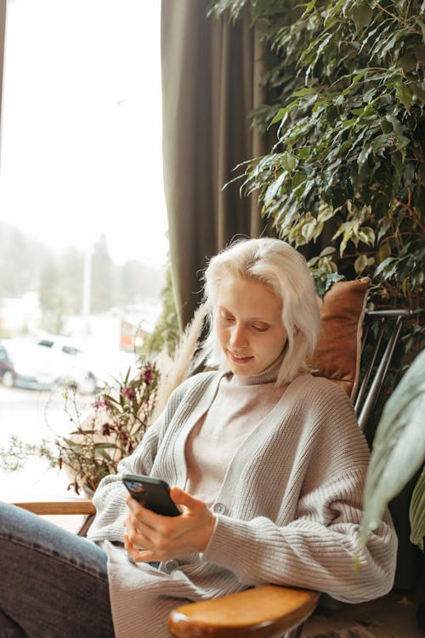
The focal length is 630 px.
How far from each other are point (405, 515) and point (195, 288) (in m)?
1.15

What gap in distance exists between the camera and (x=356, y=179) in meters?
1.56

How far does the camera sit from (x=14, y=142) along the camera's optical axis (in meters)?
2.84

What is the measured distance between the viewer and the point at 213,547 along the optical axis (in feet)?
3.59

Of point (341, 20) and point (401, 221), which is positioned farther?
point (401, 221)

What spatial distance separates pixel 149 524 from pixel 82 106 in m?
2.31

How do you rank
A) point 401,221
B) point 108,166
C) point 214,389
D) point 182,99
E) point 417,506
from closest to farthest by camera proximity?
point 417,506 < point 214,389 < point 401,221 < point 182,99 < point 108,166

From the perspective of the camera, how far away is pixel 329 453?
127 cm

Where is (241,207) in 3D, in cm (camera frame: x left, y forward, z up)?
(-12, 262, 46)

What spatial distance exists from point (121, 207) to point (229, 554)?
7.16 ft

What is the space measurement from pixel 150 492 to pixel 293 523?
1.04 ft

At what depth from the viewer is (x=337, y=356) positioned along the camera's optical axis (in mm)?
1715

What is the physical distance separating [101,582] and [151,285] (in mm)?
2024

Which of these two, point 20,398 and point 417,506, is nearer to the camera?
point 417,506

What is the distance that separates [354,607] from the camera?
2262mm

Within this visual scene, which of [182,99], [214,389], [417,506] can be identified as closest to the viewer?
[417,506]

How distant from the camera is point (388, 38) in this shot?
1.55m

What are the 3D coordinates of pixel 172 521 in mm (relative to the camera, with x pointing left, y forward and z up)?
(67, 1079, -345)

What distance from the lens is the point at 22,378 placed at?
296 cm

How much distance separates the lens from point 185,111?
8.30ft

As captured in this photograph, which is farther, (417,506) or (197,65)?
(197,65)

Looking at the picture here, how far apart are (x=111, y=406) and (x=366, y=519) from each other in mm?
1520

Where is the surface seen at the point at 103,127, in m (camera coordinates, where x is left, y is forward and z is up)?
(0.51, 2.95, 0.89)
